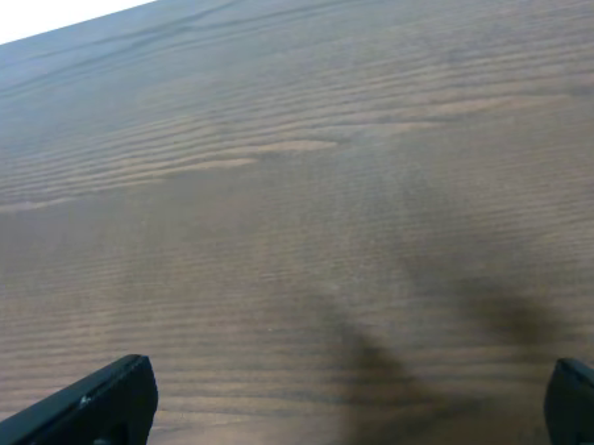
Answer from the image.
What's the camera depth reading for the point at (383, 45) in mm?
around 362 mm
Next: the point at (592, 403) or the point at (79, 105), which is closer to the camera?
the point at (592, 403)
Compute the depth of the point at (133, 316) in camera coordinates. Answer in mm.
around 271 mm
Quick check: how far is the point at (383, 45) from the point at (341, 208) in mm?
around 178 mm
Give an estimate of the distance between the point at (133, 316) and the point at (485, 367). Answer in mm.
around 203 mm
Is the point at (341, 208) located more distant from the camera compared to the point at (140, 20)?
no
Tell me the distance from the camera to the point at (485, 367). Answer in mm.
around 184 mm
